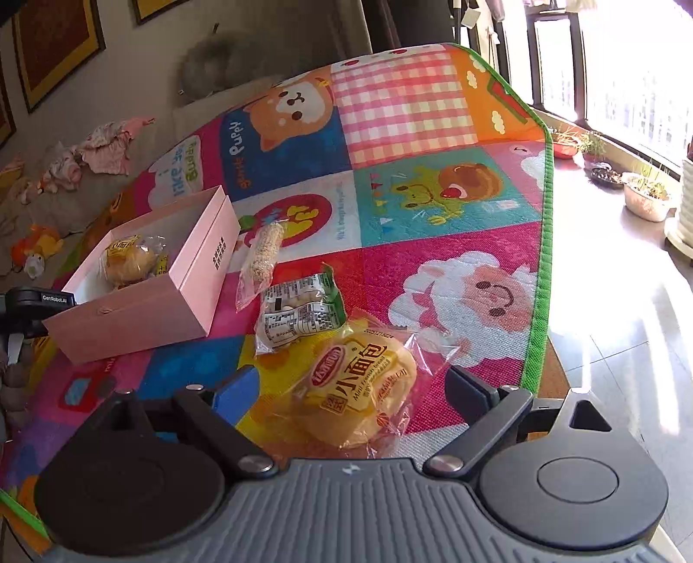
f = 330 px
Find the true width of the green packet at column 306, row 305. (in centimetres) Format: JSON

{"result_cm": 6.7}

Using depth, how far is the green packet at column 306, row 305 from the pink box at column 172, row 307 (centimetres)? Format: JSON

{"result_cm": 11.5}

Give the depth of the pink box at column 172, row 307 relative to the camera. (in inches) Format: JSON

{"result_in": 9.4}

